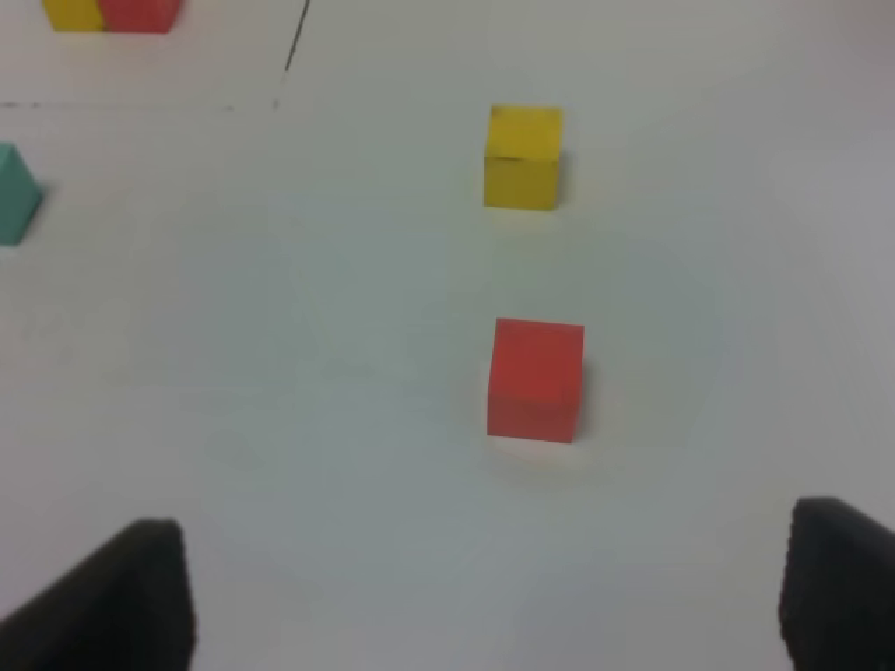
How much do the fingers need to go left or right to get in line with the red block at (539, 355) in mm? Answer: 44 millimeters to the right.
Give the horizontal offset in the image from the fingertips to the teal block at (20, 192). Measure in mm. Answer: About 229 millimeters to the left, I think.
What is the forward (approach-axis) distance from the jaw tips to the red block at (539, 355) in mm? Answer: About 244 millimeters.
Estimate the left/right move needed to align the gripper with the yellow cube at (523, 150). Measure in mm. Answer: 47 millimeters to the right.
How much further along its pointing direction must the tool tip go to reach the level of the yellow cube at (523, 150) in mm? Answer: The yellow cube at (523, 150) is 355 millimeters ahead.
